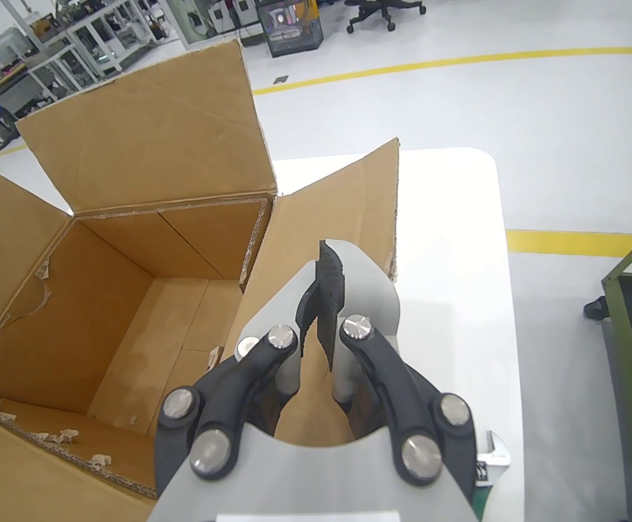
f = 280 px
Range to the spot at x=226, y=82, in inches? around 8.4in
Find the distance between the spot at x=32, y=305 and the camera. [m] around 0.306m
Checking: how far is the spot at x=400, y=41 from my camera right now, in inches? around 84.5in
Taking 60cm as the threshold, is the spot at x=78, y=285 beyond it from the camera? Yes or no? no
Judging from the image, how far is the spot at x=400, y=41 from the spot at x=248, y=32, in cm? around 165.8cm
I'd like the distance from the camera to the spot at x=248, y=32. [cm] around 284.9cm
